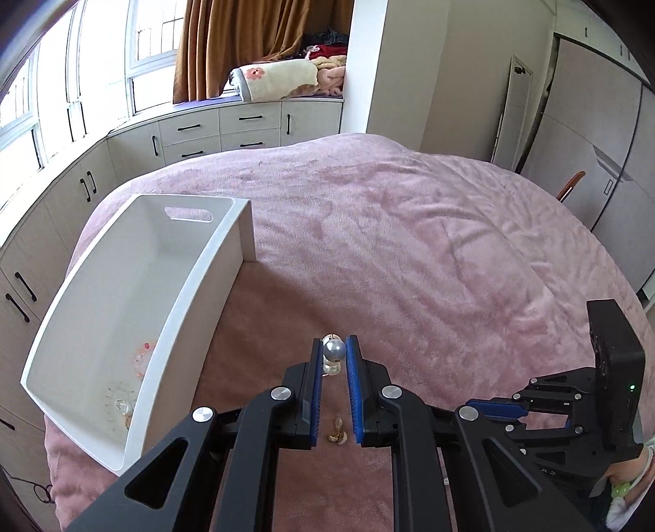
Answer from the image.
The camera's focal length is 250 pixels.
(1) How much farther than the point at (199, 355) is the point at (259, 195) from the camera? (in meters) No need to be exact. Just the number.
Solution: 0.20
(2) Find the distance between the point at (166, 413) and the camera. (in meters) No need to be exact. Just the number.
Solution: 0.15
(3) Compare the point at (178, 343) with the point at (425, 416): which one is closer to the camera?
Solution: point at (425, 416)
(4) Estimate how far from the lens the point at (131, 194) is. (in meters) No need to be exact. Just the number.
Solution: 0.39
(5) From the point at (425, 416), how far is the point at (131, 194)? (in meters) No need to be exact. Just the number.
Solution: 0.60
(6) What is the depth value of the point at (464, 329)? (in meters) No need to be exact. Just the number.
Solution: 0.29
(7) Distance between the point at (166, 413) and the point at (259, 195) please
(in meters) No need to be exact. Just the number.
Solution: 0.38
